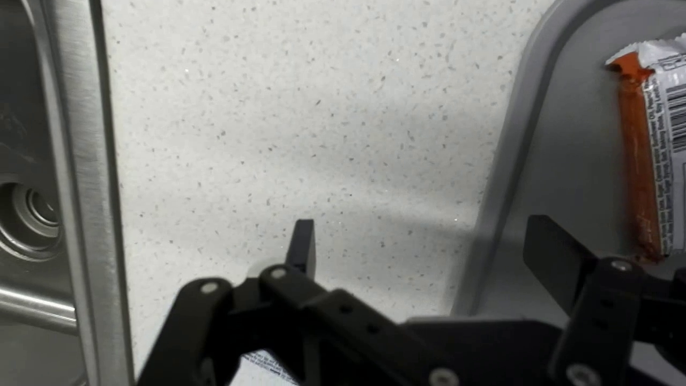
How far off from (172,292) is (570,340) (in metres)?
0.290

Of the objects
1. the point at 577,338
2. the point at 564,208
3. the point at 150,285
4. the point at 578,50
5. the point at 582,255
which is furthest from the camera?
the point at 150,285

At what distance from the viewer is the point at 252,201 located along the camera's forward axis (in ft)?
0.855

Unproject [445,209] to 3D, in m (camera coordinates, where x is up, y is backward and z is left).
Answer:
(-0.013, -0.244, -0.061)

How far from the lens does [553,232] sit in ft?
0.457

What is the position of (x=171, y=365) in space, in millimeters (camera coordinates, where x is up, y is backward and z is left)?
(-36, -79, 36)

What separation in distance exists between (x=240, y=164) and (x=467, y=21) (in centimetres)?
15.6

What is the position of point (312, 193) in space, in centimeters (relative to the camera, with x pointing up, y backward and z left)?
(-0.3, -25.2, 2.2)

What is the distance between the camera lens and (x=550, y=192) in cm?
22.8

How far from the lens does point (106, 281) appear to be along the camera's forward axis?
29.9cm

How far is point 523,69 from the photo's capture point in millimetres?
192

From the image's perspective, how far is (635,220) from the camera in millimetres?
221

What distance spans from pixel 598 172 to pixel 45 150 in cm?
50.4

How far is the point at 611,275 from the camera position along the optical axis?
0.105 meters

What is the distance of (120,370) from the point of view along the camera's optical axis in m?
0.342

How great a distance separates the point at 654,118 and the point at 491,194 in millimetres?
80

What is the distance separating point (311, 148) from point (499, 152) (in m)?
0.108

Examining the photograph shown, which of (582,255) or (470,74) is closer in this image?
(582,255)

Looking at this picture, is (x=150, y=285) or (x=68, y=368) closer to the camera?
(x=150, y=285)

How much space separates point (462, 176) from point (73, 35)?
246 mm

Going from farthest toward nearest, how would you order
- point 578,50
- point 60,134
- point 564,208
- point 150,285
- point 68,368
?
1. point 68,368
2. point 150,285
3. point 60,134
4. point 564,208
5. point 578,50

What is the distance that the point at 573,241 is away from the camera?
0.133m

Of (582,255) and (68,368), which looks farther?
(68,368)
